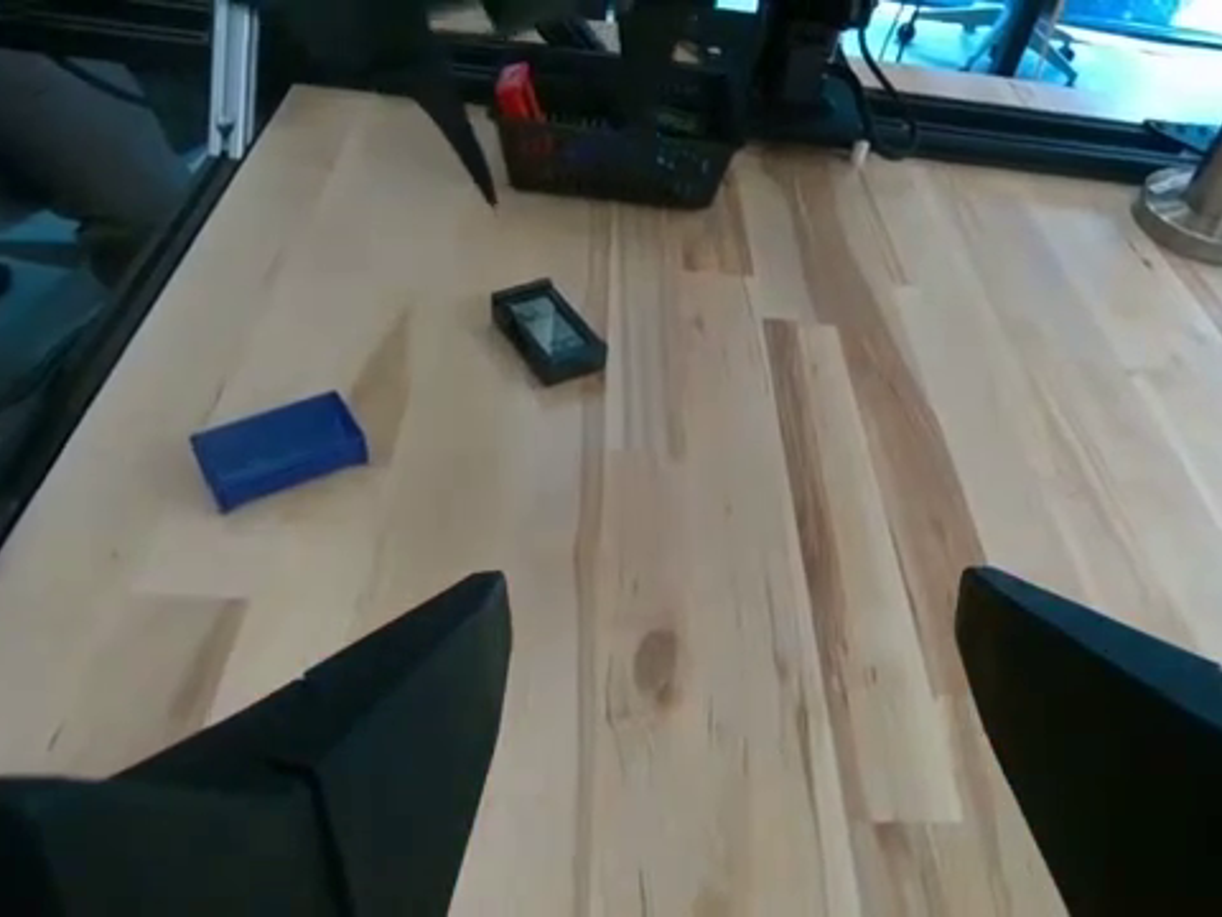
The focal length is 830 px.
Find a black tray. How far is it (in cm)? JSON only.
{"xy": [604, 156], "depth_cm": 50.4}
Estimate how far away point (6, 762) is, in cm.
26.0
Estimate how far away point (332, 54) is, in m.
0.290
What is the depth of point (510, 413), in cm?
39.6
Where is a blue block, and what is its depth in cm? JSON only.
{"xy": [281, 447], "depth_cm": 34.1}
